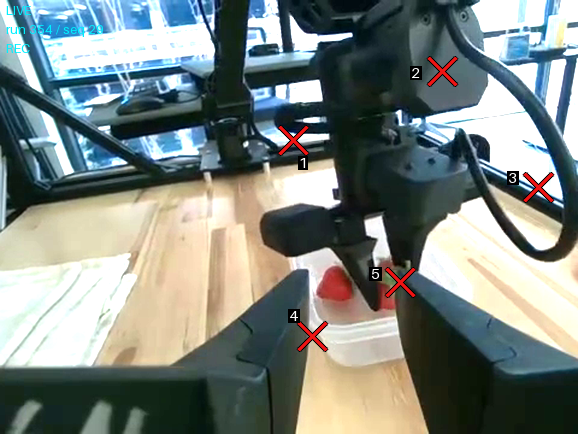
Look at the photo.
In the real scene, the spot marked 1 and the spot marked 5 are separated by 74.3 centimetres, point to point.
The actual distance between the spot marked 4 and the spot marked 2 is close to 22.2 centimetres.
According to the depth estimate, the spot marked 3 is 49.8 centimetres from the camera.
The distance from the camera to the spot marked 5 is 10.1 centimetres.
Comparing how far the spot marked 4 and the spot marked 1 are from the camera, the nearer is the spot marked 4.
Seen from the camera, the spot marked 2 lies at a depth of 21.2 centimetres.
